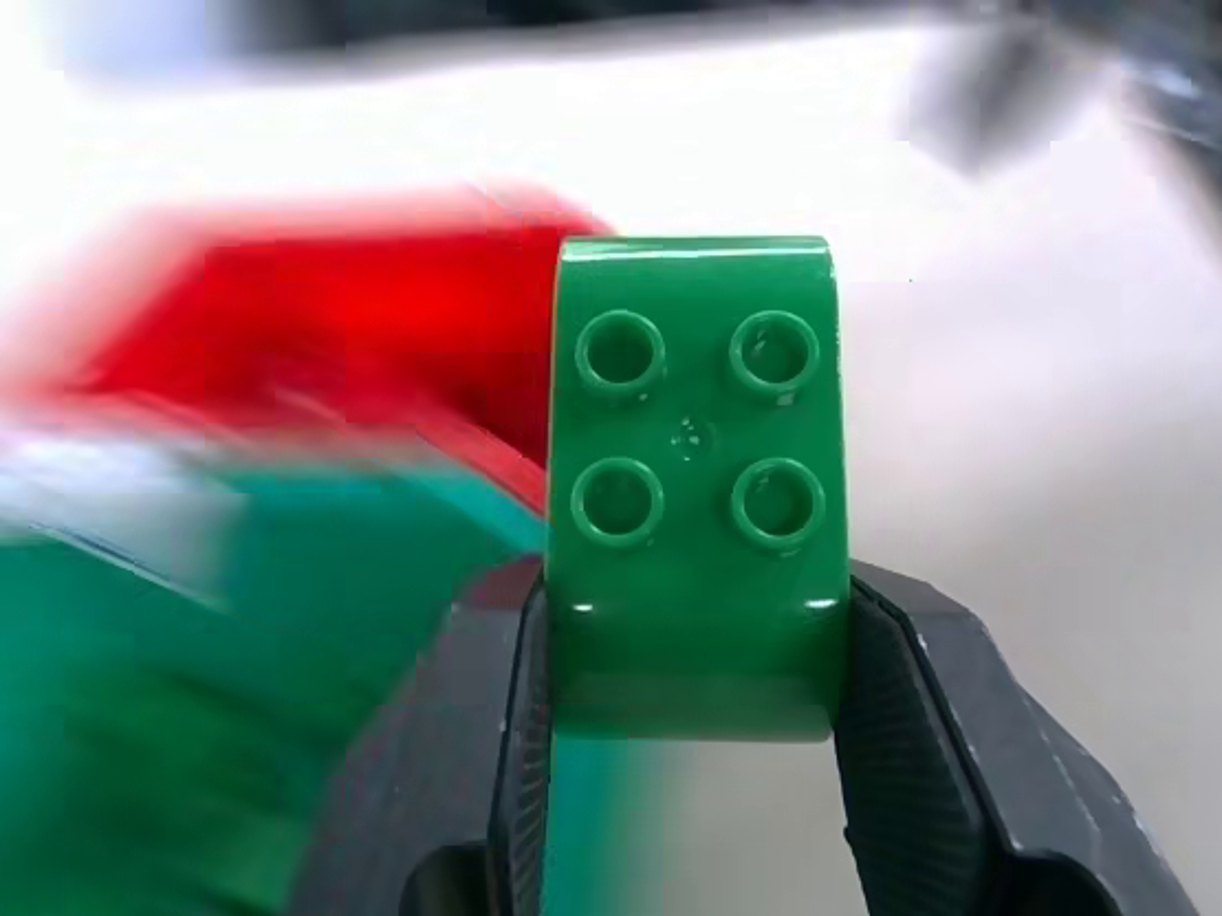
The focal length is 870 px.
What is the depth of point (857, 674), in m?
0.081
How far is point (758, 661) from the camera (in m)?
0.085
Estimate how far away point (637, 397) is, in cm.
8.9
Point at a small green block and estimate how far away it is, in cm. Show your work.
Position in the image: (699, 500)
Edges: (697, 238), (697, 736)
Size in pixels = 736 − 238 = 498 px
True size ≈ 5.3 cm
Depth = focal length × true size ÷ size in pixels = 870 × 5.3 ÷ 498 = 9.3 cm
